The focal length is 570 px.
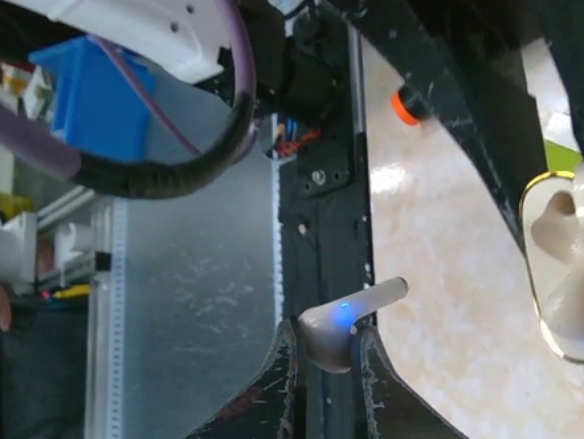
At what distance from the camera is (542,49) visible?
1.332ft

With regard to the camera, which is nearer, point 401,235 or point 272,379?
point 272,379

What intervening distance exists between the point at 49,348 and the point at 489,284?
2.574 ft

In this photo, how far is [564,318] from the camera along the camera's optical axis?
0.14 m

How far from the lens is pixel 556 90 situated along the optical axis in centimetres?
39.2

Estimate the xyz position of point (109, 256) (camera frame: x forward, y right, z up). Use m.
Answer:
(0.917, -0.279, -0.059)

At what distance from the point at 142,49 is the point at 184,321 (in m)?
0.38

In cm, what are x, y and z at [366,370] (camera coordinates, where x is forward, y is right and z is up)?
(10.7, 1.4, -2.9)

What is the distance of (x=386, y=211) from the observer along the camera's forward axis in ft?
1.64

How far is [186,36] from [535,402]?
0.36 metres

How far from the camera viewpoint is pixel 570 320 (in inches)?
5.47

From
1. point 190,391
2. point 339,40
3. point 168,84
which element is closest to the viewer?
point 339,40

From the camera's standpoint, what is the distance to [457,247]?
438 millimetres

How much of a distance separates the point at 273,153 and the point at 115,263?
1.293 ft

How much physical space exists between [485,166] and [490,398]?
0.29 m

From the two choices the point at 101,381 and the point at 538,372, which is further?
the point at 101,381

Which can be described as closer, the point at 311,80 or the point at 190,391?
the point at 311,80

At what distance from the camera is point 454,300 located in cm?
43.2

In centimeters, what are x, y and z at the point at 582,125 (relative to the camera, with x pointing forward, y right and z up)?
(13.9, 7.3, 2.4)

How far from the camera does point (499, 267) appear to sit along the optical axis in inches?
16.02

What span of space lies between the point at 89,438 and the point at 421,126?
714 mm

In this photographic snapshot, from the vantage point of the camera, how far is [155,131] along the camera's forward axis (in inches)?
33.77

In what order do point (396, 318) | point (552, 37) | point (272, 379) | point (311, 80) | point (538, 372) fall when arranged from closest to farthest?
1. point (272, 379)
2. point (552, 37)
3. point (538, 372)
4. point (396, 318)
5. point (311, 80)
